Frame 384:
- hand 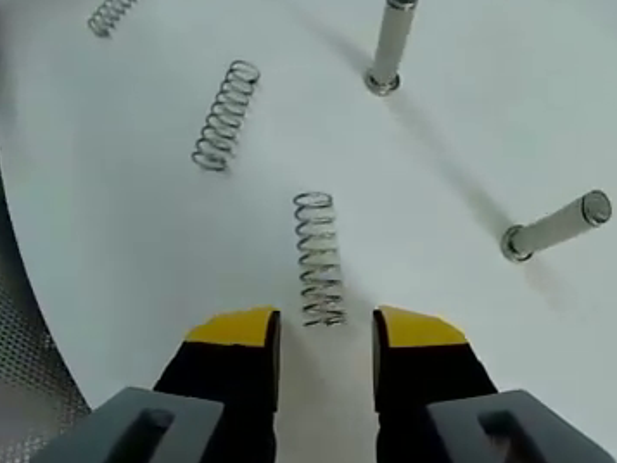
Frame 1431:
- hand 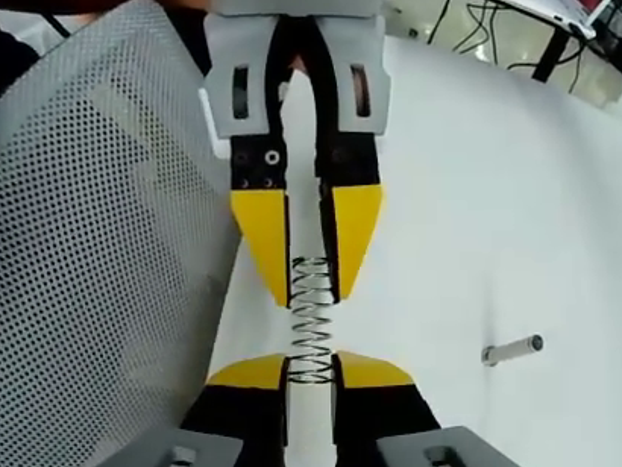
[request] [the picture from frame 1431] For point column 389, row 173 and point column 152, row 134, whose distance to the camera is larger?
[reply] Of point column 389, row 173 and point column 152, row 134, the more remote from the camera is point column 389, row 173.
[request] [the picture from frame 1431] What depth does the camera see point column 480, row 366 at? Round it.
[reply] The distance between the lens and point column 480, row 366 is 0.20m.
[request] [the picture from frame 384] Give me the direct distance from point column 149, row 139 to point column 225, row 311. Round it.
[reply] The straight-line distance between point column 149, row 139 and point column 225, row 311 is 0.09m.
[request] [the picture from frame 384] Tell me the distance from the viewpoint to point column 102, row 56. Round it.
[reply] The estimated depth of point column 102, row 56 from the camera is 0.17m.
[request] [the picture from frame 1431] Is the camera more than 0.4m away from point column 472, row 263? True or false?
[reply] false
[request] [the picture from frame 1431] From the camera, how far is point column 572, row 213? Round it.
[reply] Judging by eye, point column 572, row 213 is 0.28m from the camera.
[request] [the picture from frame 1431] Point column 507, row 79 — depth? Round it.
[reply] Point column 507, row 79 has a depth from the camera of 0.39m.
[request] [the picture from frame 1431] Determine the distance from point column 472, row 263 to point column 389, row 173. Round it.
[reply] Point column 472, row 263 and point column 389, row 173 are 0.11m apart.
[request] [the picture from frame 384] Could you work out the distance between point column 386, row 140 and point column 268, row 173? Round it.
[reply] Measured in 3D, the distance from point column 386, row 140 to point column 268, row 173 is 0.05m.
